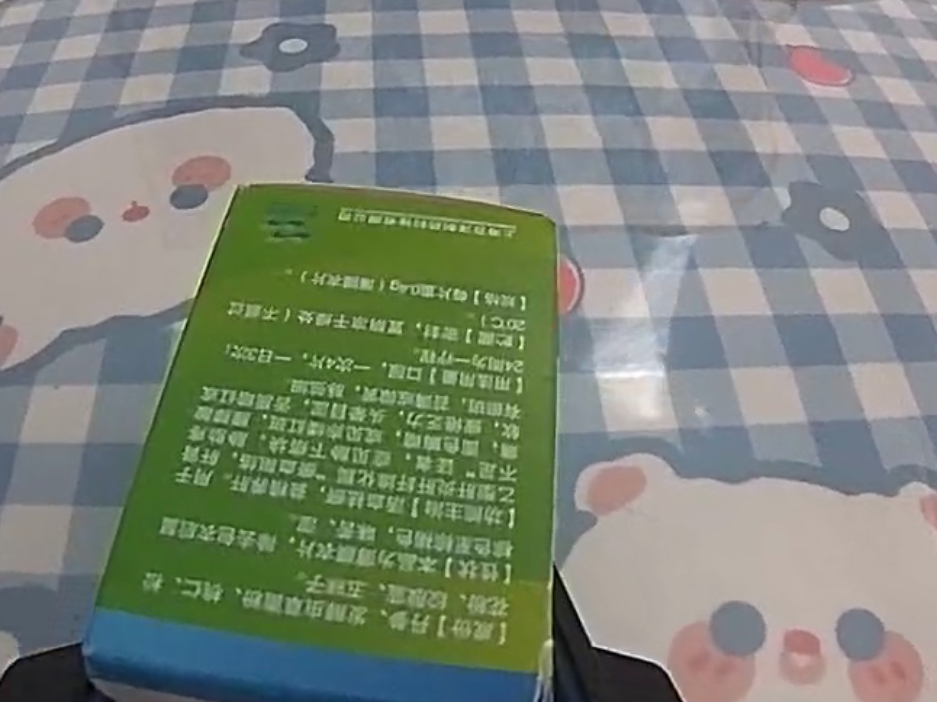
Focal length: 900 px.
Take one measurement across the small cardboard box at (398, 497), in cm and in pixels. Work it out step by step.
Physical size: about 4.6 cm
Opposite edges: (139, 462), (553, 518)
Size in the image = sqrt((553 - 139)^2 + (518 - 462)^2) = 418 px
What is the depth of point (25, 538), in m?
0.162
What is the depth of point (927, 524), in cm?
15.0
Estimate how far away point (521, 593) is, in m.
0.087
